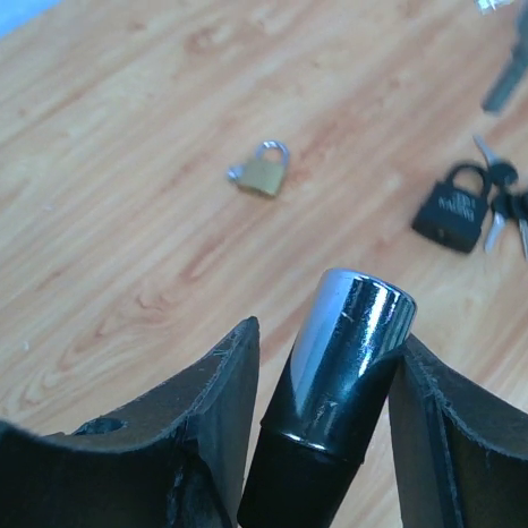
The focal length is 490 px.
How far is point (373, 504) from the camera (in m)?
0.357
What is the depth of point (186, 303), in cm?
40.8
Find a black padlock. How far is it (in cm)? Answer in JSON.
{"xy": [448, 221], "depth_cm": 41.2}
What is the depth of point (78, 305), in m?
0.405
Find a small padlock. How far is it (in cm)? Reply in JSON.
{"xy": [257, 176], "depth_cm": 44.1}
